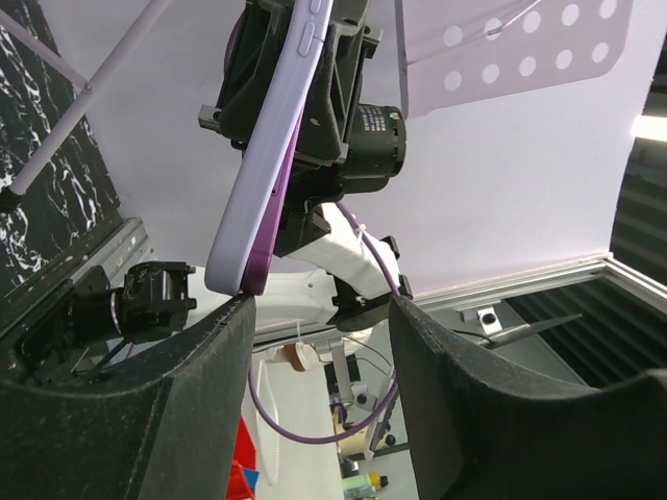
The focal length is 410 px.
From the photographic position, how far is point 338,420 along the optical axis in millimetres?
2973

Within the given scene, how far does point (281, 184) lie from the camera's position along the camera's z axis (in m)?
0.137

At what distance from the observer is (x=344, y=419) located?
2973 millimetres

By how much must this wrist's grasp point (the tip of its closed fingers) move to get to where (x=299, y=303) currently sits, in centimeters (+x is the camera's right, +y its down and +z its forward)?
(-3.2, 4.7, 37.8)

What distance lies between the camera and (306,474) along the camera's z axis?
2337mm

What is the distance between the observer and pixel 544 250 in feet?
2.805

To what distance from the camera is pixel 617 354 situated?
2.678 meters

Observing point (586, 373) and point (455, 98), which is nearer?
point (455, 98)

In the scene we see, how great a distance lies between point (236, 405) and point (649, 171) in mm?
2690

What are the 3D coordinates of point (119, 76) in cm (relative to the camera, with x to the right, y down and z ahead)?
(-32.6, -27.9, 63.6)

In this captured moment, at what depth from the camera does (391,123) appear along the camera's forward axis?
12.17 inches

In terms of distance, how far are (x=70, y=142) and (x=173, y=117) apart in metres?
0.162

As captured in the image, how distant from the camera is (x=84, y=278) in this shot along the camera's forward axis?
53.4 cm

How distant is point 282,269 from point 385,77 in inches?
15.33

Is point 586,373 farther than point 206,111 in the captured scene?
Yes

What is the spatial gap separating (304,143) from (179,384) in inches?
5.69

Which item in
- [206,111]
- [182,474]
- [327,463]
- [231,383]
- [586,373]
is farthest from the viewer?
[586,373]

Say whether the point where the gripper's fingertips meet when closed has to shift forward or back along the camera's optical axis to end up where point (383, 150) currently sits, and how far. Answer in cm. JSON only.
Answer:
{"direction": "forward", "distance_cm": 15.8}

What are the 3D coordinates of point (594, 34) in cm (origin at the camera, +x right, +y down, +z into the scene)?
(28.8, -23.5, 43.2)

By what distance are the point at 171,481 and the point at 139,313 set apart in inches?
16.75

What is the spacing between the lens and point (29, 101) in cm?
50.3

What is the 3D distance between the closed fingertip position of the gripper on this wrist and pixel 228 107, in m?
0.098

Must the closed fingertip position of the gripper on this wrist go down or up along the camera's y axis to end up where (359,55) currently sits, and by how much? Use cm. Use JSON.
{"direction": "up", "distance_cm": 13.5}

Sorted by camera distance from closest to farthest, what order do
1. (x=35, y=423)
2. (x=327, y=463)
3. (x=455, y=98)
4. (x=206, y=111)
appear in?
(x=35, y=423), (x=206, y=111), (x=455, y=98), (x=327, y=463)

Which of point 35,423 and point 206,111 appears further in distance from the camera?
point 206,111

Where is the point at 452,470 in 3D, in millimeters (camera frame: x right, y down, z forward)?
(24, 41, 76)

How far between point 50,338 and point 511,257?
2.664ft
